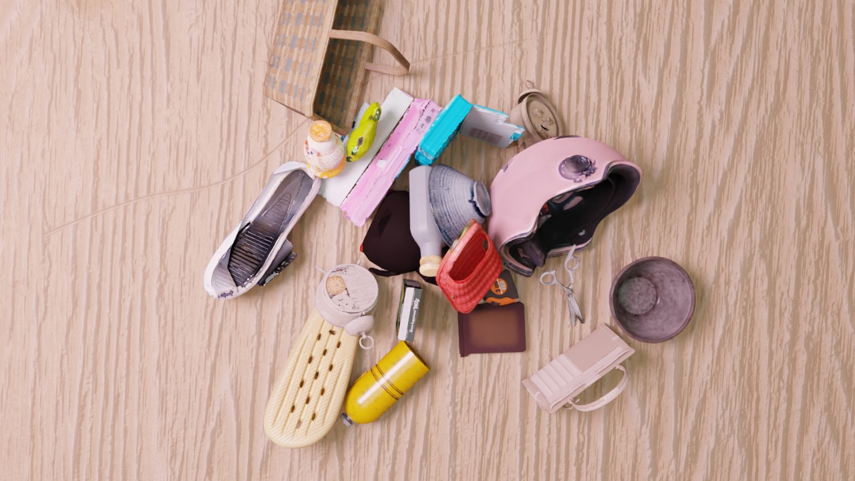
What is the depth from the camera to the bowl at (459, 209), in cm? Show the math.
Edges: (449, 166), (449, 246)
Physical size across the view: about 11.9 cm
Size in pixels = 246 - 166 = 80 px
Focal length: about 610 px
Depth = focal length * physical size / size in pixels = 610 * 11.9 / 80 = 90.7 cm
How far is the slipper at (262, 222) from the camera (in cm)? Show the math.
Edges: (307, 166), (211, 297)
Physical size across the view: about 26.6 cm
Size in pixels = sqrt((307 - 211)^2 + (297 - 166)^2) = 162 px
Depth = focal length * physical size / size in pixels = 610 * 26.6 / 162 = 100.2 cm
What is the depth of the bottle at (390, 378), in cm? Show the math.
Edges: (343, 421), (417, 352)
Physical size across the view: about 17.0 cm
Size in pixels = sqrt((417 - 343)^2 + (421 - 352)^2) = 101 px
Depth = focal length * physical size / size in pixels = 610 * 17.0 / 101 = 102.7 cm
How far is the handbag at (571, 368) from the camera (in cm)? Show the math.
Edges: (541, 408), (629, 346)
Physical size across the view: about 17.2 cm
Size in pixels = sqrt((629 - 541)^2 + (408 - 346)^2) = 108 px
Depth = focal length * physical size / size in pixels = 610 * 17.2 / 108 = 97.1 cm
